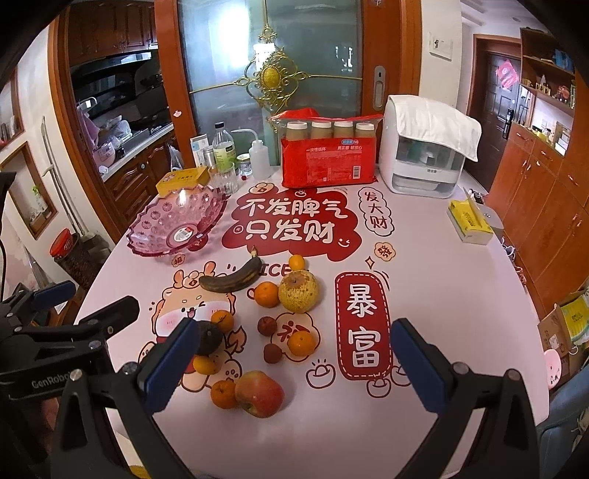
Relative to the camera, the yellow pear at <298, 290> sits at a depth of 347 mm.
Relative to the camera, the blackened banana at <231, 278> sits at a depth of 405 mm.
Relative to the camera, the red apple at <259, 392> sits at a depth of 237 mm.
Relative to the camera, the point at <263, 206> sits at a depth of 600 mm.
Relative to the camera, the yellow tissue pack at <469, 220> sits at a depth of 455 mm.
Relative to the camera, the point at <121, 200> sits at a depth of 1177 mm.
